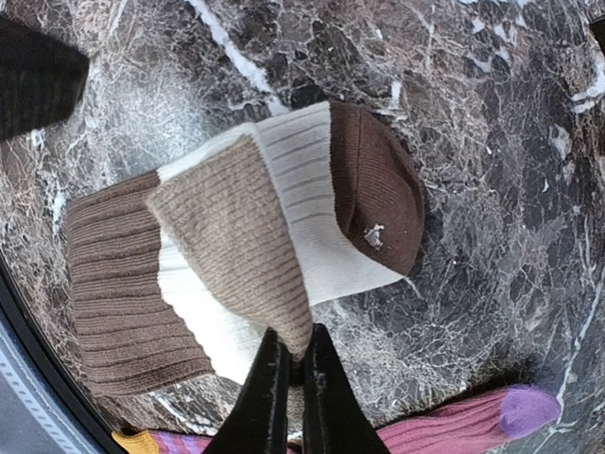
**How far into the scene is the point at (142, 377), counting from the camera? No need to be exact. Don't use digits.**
one hundred millimetres

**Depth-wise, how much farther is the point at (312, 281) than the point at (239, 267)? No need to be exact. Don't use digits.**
fifty-four millimetres

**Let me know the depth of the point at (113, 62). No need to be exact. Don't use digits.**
one hundred twenty millimetres

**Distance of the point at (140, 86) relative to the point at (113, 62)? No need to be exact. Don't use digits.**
twenty-one millimetres

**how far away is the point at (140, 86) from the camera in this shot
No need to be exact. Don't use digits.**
one hundred twenty-three millimetres

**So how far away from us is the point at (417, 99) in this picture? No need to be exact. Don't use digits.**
one hundred thirteen millimetres

